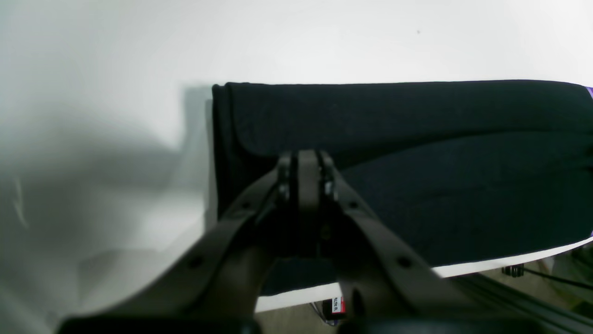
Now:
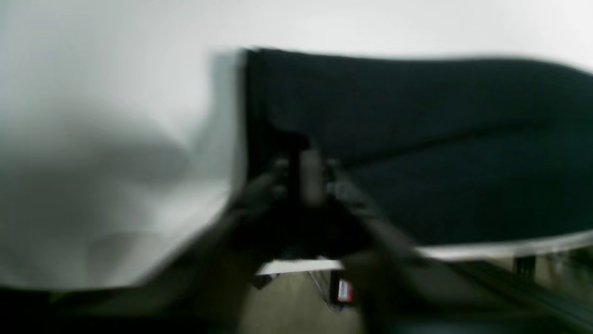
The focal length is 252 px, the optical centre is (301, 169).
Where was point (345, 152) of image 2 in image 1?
hidden
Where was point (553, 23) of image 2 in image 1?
[506, 46]
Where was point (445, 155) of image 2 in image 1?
[411, 184]
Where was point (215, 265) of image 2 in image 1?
on the gripper
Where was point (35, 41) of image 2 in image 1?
out of view
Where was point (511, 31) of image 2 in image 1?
[466, 57]
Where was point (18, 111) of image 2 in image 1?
out of view
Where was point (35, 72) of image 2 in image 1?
out of view
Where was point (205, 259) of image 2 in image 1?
on the gripper
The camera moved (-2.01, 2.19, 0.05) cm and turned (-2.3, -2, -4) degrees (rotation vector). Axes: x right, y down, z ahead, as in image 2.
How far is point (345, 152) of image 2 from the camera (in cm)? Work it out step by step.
In image 1: hidden, so can't triangulate
Depth ≈ 19.3 cm
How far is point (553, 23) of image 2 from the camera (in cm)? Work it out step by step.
In image 1: (506, 46)
Lens distortion: too large to triangulate
Depth ≈ 23.4 cm
